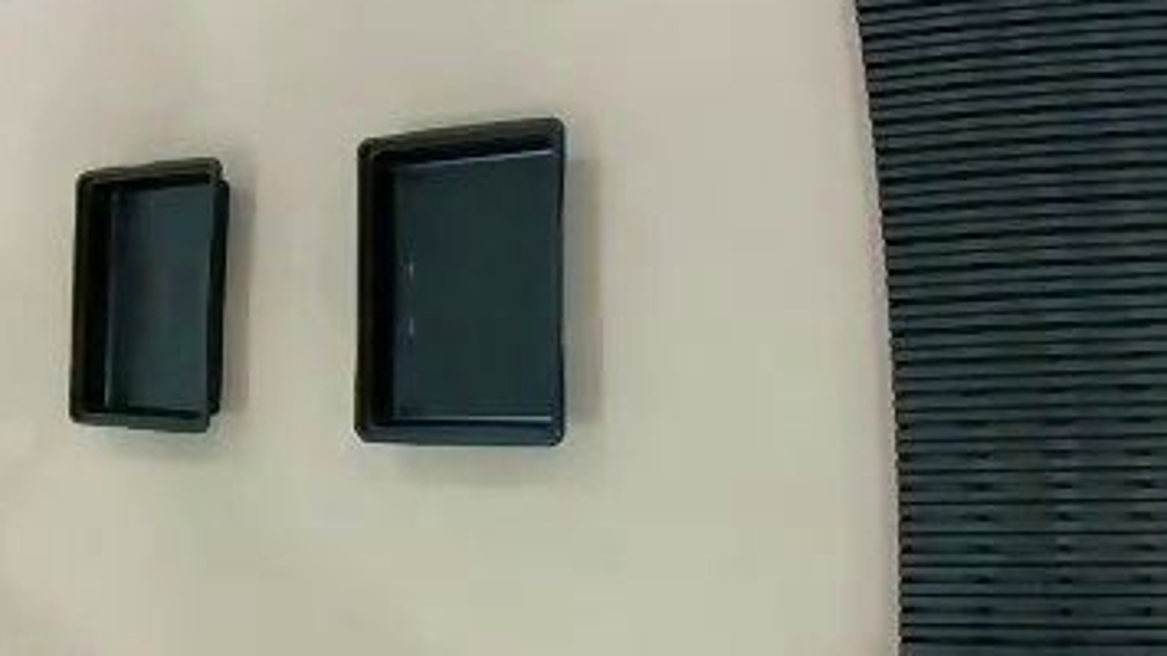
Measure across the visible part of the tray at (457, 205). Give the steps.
Physical span ≈ 12.8 cm
Edge pixels: (358, 282), (562, 282)
Span in pixels = 562 - 358 = 204 px
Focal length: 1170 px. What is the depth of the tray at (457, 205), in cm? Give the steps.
Depth = focal length * physical span / span in pixels = 1170 * 12.8 / 204 = 73.4 cm
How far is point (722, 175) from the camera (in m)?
0.628
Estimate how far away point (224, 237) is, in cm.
79.2
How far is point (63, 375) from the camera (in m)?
0.903
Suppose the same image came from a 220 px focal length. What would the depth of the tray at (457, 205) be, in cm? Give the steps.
Depth = focal length * physical span / span in pixels = 220 * 12.8 / 204 = 13.8 cm
